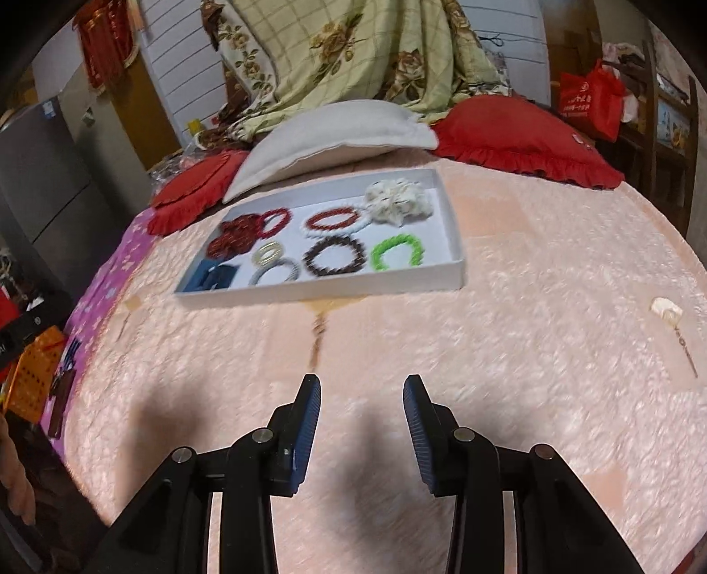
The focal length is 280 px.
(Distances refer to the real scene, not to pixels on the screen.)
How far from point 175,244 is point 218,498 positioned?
499 millimetres

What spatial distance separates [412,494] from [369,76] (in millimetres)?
989

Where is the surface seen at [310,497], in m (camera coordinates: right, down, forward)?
(-0.030, 0.138, 0.142)

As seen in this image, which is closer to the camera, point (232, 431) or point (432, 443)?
point (432, 443)

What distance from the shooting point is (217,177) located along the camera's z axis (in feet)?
1.700

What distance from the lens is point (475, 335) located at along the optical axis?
19.9cm

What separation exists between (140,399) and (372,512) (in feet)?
0.921

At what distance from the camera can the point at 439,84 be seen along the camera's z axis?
29.11 inches

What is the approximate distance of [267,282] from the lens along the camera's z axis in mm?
303

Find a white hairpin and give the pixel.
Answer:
(671, 318)

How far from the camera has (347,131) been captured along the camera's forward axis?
16.57 inches

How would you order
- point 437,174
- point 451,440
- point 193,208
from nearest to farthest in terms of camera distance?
point 451,440 → point 437,174 → point 193,208

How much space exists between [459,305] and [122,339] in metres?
0.475

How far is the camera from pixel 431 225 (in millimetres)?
307

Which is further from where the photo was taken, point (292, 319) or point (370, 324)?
point (292, 319)

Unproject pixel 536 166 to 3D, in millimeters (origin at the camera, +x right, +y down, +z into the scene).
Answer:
(296, -207, 347)

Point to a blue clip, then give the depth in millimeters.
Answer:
(212,278), 320 millimeters

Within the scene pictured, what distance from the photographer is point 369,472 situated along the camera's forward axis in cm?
14.8

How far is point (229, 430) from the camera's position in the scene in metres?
0.188
